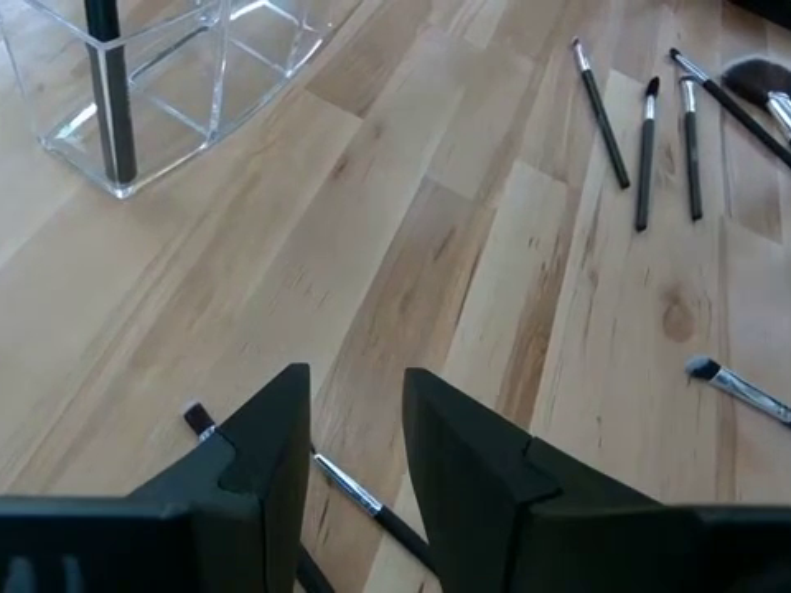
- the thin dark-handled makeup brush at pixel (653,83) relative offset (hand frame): Right: 9.1 in / up: 2.9 in / forward: 12.6 in.
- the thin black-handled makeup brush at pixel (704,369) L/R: Right.
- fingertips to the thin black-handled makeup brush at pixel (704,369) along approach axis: 5.4 in.
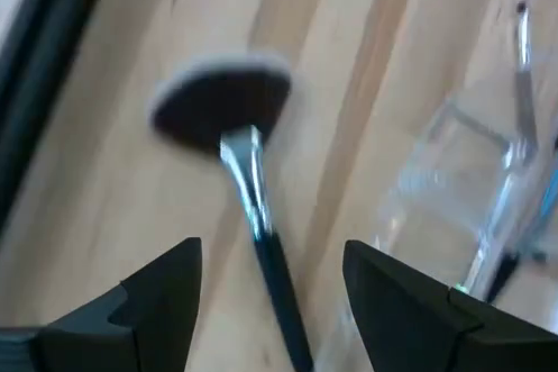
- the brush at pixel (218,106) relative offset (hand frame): Left: 0.9 in / up: 1.4 in / forward: 3.0 in.
